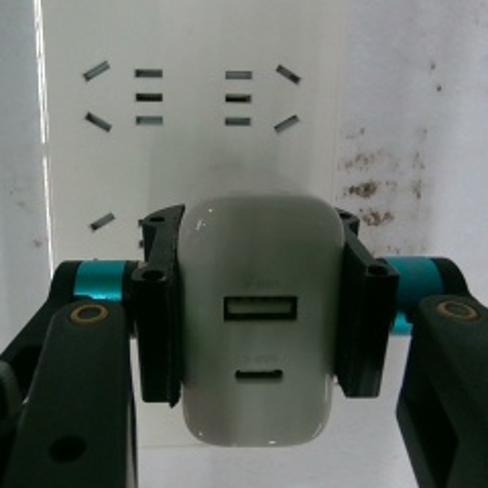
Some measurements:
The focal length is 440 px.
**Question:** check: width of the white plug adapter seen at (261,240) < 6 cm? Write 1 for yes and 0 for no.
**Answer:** 1

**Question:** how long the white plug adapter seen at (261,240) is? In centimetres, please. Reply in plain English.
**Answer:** Estimated 5.3 cm.

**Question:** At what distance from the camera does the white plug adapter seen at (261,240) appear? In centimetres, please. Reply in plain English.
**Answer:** It's about 8.6 cm away.

